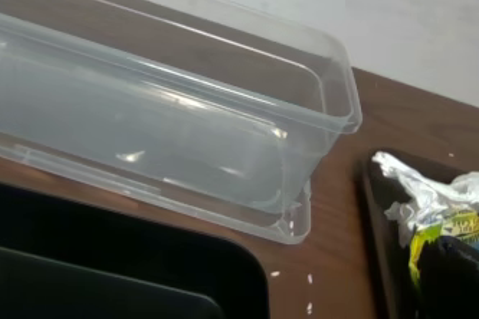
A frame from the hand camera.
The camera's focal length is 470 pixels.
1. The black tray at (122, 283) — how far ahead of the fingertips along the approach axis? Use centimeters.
12.0
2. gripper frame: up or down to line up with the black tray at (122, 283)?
down
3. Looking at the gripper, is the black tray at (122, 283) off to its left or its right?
left
